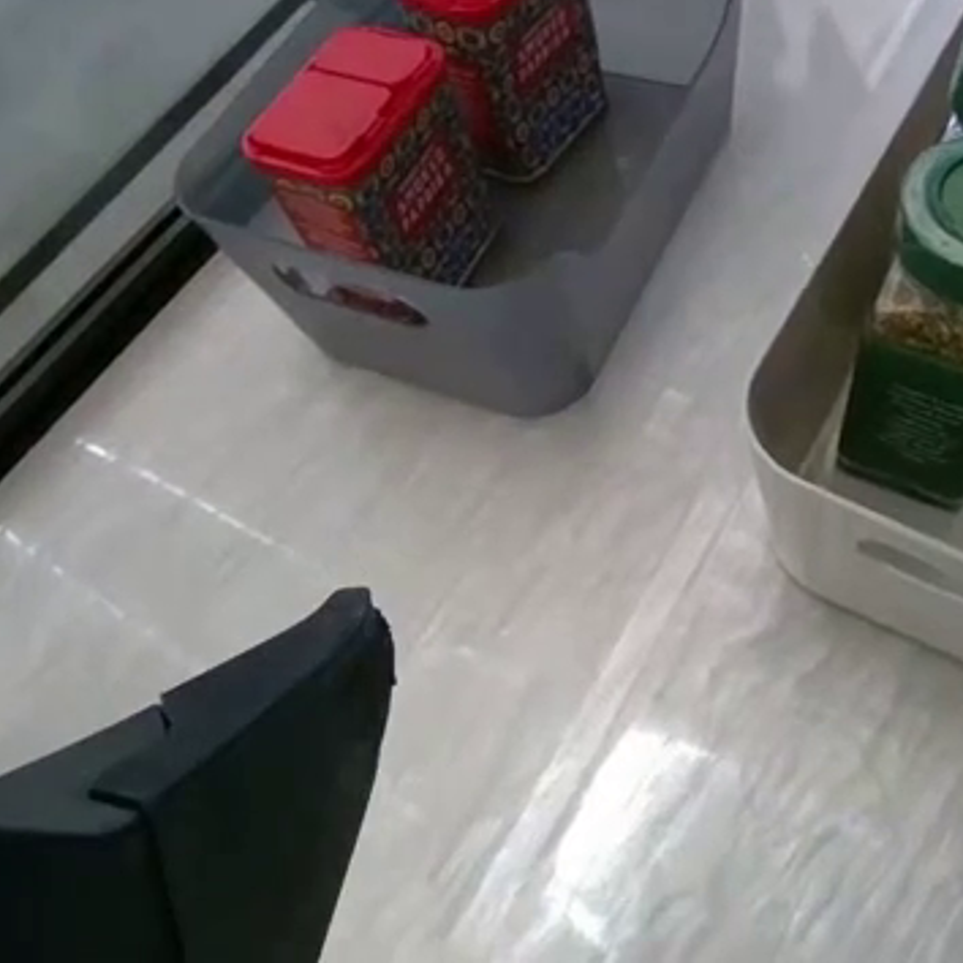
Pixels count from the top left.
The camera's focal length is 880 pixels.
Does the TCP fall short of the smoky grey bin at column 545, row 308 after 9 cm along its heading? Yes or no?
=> yes
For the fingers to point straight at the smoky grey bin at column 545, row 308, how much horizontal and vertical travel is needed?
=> left by 2.9 cm / up by 1.4 cm
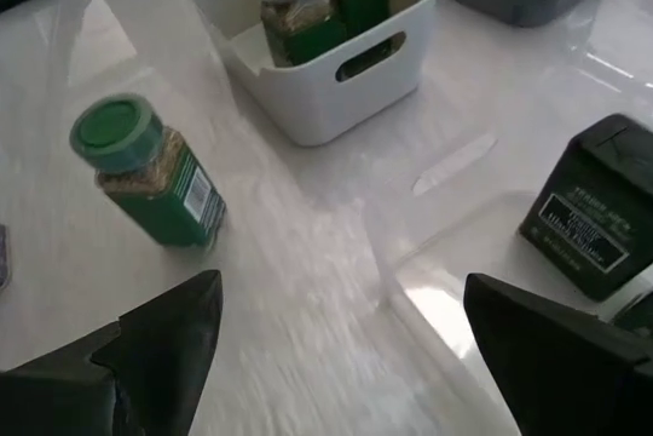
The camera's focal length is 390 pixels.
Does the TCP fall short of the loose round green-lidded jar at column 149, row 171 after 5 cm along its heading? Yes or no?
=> yes
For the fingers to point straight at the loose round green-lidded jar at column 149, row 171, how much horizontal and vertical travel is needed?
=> left by 9.5 cm / up by 0.7 cm
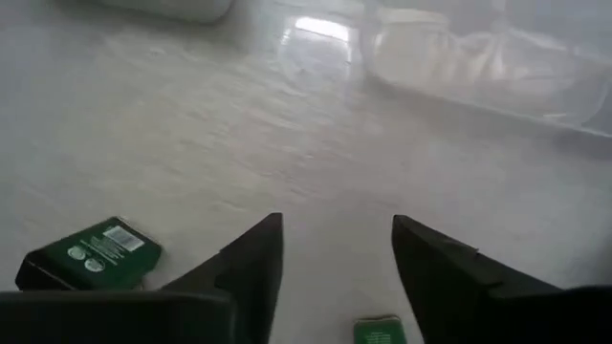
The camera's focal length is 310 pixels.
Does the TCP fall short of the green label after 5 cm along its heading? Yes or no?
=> yes
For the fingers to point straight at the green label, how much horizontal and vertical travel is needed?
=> left by 18.2 cm / down by 8.7 cm
